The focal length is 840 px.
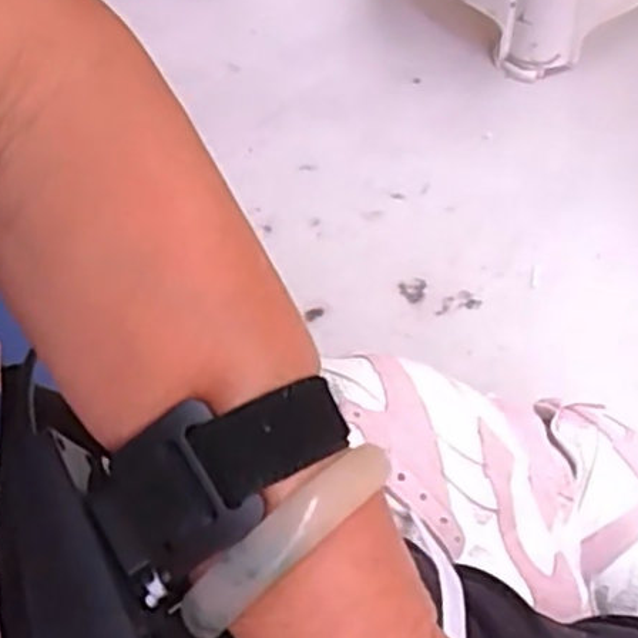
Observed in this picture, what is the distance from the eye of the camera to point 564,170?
2.706 ft

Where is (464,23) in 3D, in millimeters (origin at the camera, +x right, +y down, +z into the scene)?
(166, -336, 915)

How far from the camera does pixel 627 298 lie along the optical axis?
76.2cm

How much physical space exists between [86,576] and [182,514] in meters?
0.046

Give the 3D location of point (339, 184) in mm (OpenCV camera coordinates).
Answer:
(21, -139, 852)

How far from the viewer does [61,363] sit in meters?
0.233

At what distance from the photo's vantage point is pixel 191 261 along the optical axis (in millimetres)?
224

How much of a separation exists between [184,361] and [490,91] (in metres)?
0.745

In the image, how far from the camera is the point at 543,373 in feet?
2.430

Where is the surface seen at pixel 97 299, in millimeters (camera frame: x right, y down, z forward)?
(-58, -6, 226)

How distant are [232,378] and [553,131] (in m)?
0.708

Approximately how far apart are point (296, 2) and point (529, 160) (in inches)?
14.35

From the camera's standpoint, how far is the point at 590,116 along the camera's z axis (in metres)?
0.846

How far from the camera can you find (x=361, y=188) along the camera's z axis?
85.0 cm

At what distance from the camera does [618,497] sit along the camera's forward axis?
0.518m

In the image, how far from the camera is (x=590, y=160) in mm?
824
